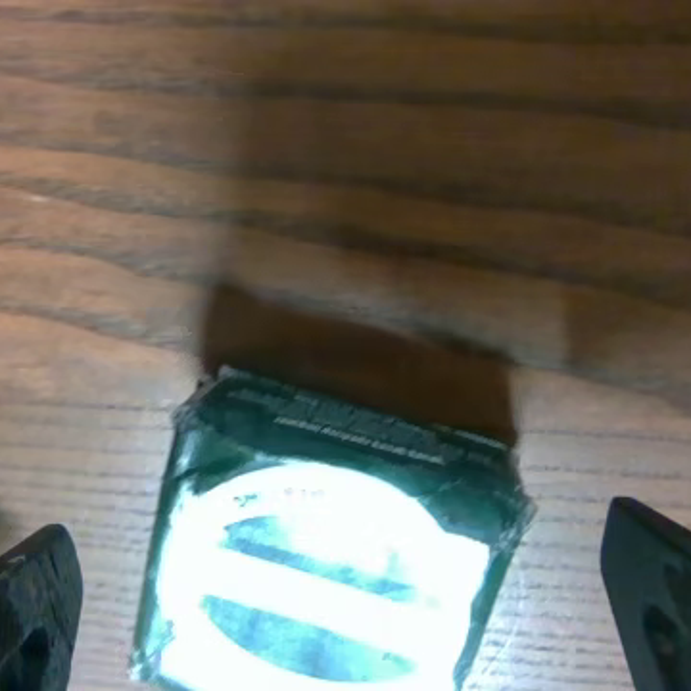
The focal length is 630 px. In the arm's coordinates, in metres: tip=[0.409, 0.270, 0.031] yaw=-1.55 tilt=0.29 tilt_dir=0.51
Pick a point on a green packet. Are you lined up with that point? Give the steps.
Green packet: at (344, 515)
Where the gripper would land: (332, 540)
Error right in the image ≈ 0.002 m
Error up in the image ≈ 0.005 m
Image right, in the arm's axes = (cos(yaw), sin(yaw)) = (cos(-1.55), sin(-1.55)) = (0.021, -1.000)
Image up, in the arm's axes = (-sin(yaw), cos(yaw)) = (1.000, 0.021)
Move = error right × image right + error up × image up = 0.002 × (0.021, -1.000) + 0.005 × (1.000, 0.021) = (0.005, -0.002) m
New position = tip + move = (0.409, 0.270) + (0.005, -0.002) = (0.414, 0.268) m
Distance to move = √(0.005² + (-0.002)²) = 0.005 m
Lined up (within 0.02 m)? 0.005 < 0.02, so yes
